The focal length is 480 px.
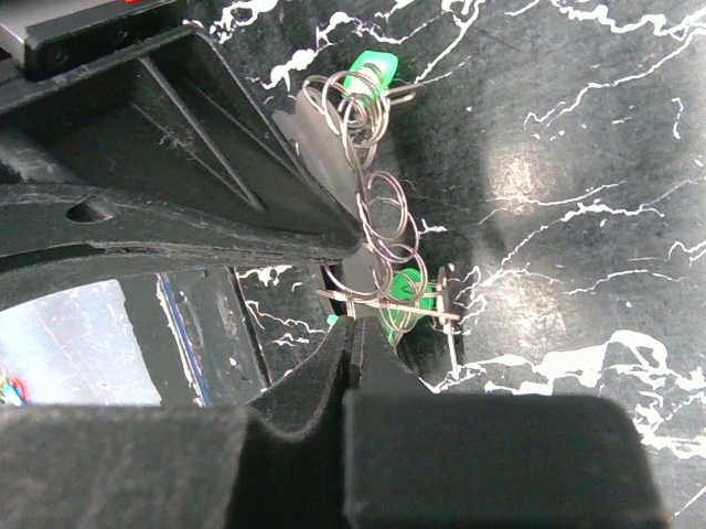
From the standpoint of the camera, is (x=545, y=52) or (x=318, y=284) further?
(x=318, y=284)

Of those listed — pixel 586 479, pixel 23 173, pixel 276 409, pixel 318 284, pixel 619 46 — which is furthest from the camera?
pixel 318 284

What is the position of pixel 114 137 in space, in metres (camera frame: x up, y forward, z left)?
(0.032, 0.125, 0.060)

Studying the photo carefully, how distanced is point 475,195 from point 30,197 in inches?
6.10

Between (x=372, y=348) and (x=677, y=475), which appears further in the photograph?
(x=677, y=475)

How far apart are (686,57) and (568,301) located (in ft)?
0.31

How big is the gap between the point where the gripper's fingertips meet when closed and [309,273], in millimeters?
114

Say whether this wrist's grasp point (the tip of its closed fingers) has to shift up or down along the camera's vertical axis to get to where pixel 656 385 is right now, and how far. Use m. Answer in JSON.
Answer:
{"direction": "down", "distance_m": 0.028}

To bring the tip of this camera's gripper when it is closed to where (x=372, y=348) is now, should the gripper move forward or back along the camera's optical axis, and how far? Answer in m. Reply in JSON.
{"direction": "back", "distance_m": 0.037}

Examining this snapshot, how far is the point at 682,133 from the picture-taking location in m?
0.15

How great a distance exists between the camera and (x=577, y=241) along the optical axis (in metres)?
0.18

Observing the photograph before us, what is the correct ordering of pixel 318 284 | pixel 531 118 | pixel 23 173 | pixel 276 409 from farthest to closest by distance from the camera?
pixel 318 284 → pixel 531 118 → pixel 23 173 → pixel 276 409

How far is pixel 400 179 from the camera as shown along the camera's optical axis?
216mm

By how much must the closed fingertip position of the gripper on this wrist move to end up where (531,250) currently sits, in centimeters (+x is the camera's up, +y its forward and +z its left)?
(2.5, 4.2, -7.2)

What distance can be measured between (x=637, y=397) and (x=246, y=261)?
0.16 meters

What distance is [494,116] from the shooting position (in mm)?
186

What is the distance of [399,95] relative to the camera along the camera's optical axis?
206mm

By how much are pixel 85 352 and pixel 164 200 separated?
1.190ft

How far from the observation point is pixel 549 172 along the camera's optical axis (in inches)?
7.10

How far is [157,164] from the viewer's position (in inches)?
5.01

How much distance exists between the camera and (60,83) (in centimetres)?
10.6

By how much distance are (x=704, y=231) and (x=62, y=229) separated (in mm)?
191

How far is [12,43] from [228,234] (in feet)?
0.19

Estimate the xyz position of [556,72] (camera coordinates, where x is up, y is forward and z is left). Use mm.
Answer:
(70, 170, -74)

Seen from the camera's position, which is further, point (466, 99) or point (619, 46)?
point (466, 99)

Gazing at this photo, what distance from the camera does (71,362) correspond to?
1.457ft

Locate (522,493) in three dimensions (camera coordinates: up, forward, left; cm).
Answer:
(-1.4, 2.9, -1.1)
